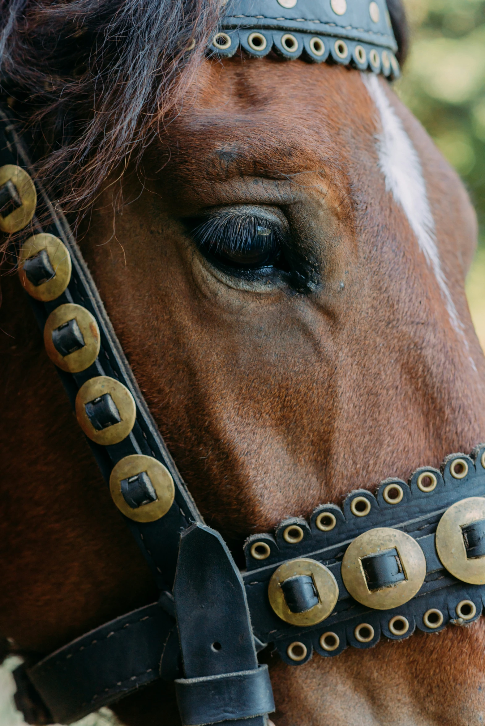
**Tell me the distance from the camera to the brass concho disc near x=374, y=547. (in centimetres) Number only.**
48.8

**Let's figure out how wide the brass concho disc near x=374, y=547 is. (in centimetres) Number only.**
4.1

